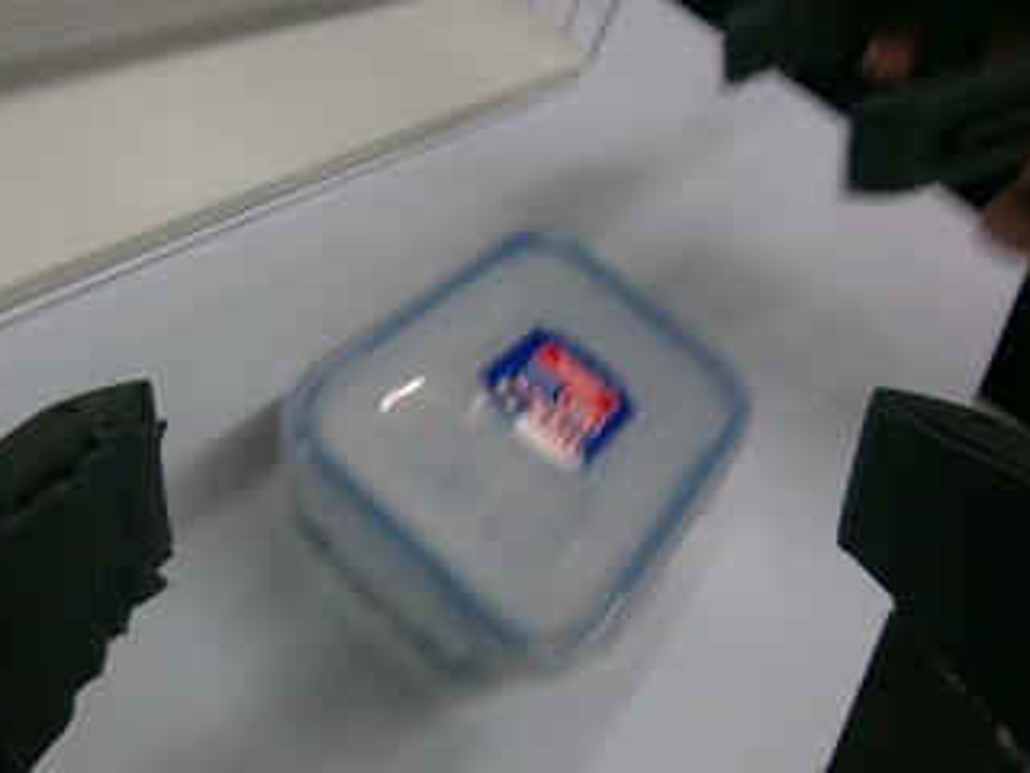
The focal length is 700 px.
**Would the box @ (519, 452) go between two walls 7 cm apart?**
Nope.

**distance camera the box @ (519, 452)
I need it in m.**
Roughly 0.172 m.

